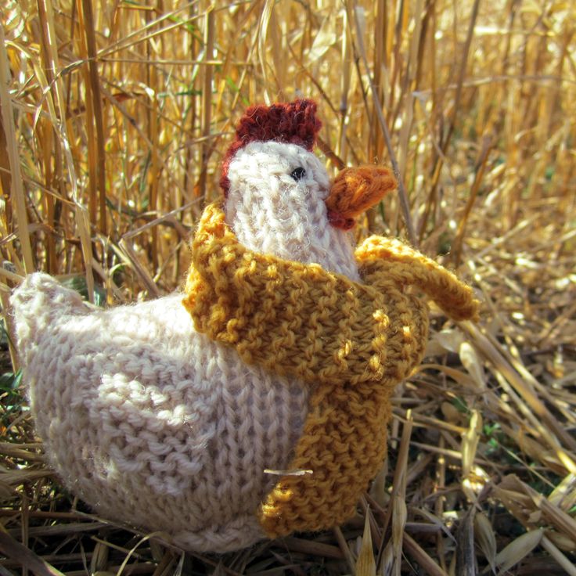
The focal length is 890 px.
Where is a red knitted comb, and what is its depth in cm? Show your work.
Location: (274, 129)
Endpoints: (224, 156), (315, 109)
Size in the image = sqrt((315 - 224)^2 + (156 - 109)^2) = 102 px
Actual size: about 3.0 cm
Depth = focal length * actual size / size in the image = 890 * 3.0 / 102 = 26.2 cm
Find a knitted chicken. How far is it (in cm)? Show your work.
Location: (240, 357)
Endpoints: (90, 504), (394, 181)
Size in the image = sqrt((394 - 90)^2 + (504 - 181)^2) = 444 px
Actual size: about 12.2 cm
Depth = focal length * actual size / size in the image = 890 * 12.2 / 444 = 24.5 cm
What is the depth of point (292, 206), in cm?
24.9
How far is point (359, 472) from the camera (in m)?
0.25
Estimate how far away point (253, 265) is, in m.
0.24
